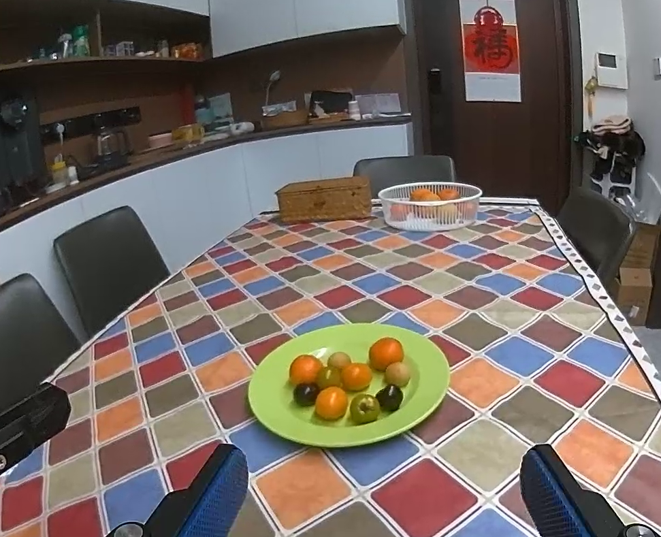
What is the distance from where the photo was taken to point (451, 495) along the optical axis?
0.960 feet

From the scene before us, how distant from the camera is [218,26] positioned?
2.001m

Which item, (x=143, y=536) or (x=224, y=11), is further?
(x=224, y=11)

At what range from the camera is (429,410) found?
0.368 metres

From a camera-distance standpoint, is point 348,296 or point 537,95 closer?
point 348,296

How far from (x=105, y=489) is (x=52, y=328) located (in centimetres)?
72.7

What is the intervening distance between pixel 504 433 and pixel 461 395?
7.1cm

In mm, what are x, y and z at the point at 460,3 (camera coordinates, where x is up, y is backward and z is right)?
(1615, -2054, 693)

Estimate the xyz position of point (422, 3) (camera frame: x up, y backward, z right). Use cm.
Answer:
(161.2, -211.7, 47.9)

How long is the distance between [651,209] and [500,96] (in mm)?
1089

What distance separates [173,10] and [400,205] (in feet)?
5.515

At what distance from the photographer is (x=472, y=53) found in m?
2.154

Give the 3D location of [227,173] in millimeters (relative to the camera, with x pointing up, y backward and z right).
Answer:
(489, -2071, -528)

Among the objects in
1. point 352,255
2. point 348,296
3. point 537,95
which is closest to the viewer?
point 348,296

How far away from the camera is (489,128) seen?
229.4cm

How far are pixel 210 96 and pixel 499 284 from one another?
2356 mm

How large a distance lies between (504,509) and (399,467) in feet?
0.329

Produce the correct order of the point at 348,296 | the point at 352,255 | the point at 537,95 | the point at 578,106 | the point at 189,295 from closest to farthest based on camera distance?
the point at 348,296
the point at 189,295
the point at 352,255
the point at 578,106
the point at 537,95

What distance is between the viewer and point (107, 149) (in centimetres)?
165.6

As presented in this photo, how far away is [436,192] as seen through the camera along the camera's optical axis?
1.128 metres

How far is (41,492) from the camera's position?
0.335m

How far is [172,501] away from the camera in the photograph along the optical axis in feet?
0.279
